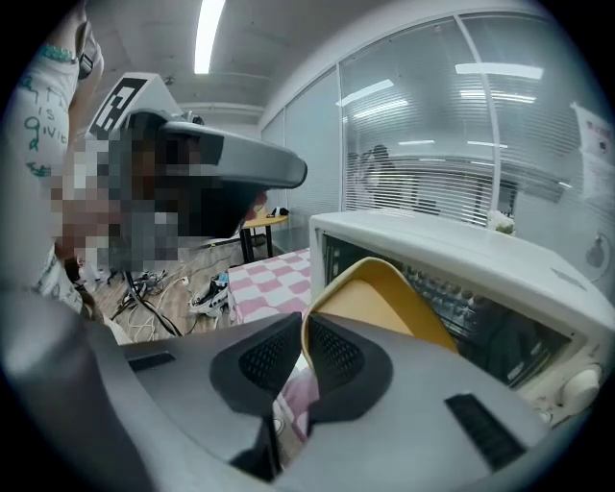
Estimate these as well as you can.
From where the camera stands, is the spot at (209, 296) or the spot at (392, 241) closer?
spot at (392, 241)
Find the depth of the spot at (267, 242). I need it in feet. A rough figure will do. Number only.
7
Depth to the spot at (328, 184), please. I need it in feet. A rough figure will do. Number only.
4
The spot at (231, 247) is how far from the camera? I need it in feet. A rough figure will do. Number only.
9
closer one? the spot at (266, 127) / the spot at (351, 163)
spot at (351, 163)
